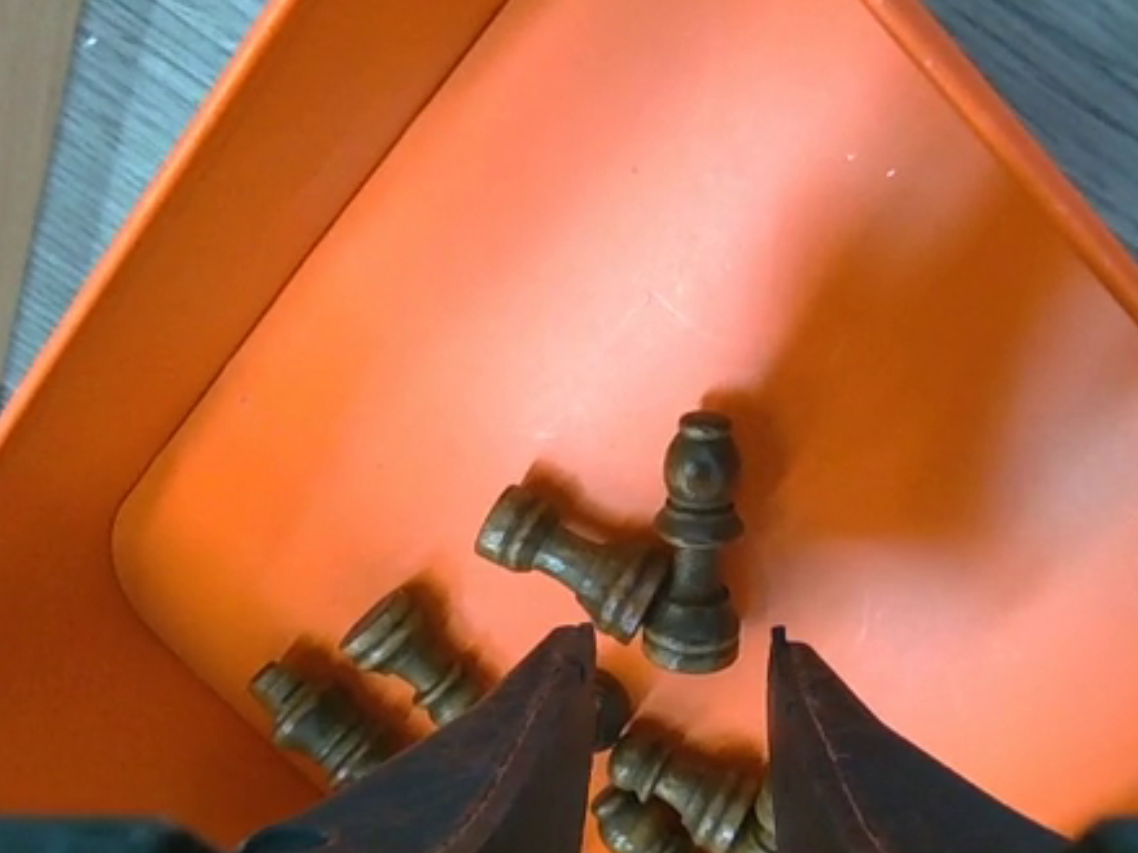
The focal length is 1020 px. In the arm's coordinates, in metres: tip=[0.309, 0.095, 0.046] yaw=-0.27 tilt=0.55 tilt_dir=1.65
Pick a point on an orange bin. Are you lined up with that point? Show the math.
Orange bin: pixel (532, 185)
Going straight down, the gripper lands at: (701, 605)
Error right in the image: about -0.029 m
Error up in the image: about 0.065 m
Image right, in the arm's axes = (cos(yaw), sin(yaw)) = (cos(-0.27), sin(-0.27)) = (0.964, -0.267)
Image up, in the arm's axes = (-sin(yaw), cos(yaw)) = (0.267, 0.964)
Move = error right * image right + error up * image up = -0.029 * (0.964, -0.267) + 0.065 * (0.267, 0.964) = (-0.011, 0.070) m
Goal = tip + move = (0.309, 0.095) + (-0.011, 0.070) = (0.298, 0.165) m
Distance to move = sqrt((-0.011)^2 + 0.070^2) = 0.071 m
Lined up (within 0.02 m)? 0.071 >= 0.02, so no
